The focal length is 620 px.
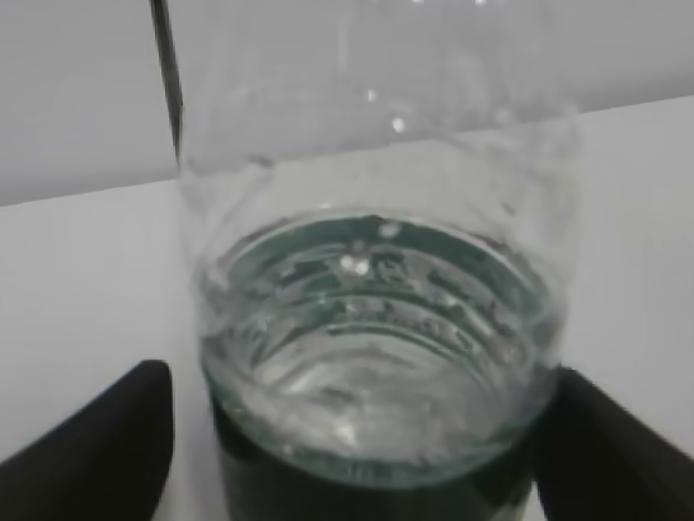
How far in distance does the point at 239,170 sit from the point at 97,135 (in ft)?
0.233

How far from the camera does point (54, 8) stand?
10.56 inches

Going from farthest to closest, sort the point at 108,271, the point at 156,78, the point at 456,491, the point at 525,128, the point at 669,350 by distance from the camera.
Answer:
the point at 525,128, the point at 156,78, the point at 108,271, the point at 669,350, the point at 456,491

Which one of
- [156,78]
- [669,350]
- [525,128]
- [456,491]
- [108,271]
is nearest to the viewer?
[456,491]

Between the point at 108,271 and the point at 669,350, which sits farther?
the point at 108,271

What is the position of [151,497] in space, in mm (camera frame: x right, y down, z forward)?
(-34, 41, 111)

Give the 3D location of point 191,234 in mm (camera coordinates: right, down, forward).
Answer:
(-69, -12, 278)

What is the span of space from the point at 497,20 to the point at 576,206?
0.128 m

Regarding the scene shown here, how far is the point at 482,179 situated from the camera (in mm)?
318

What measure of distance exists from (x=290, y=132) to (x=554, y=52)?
0.562ft

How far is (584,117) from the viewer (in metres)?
0.382

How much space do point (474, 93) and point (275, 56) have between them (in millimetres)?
128

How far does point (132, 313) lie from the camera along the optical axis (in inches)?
9.22

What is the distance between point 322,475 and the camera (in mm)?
83

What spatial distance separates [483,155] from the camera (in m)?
0.341

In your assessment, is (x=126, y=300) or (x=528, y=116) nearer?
(x=126, y=300)

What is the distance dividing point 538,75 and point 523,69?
0.013m

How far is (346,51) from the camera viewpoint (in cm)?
33.2

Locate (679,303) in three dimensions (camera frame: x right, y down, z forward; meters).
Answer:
(0.124, 0.016, 0.235)

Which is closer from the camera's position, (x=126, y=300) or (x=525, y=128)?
(x=126, y=300)

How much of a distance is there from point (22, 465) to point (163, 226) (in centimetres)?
21.0

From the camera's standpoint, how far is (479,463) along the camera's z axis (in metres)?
0.084

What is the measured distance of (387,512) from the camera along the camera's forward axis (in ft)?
0.276
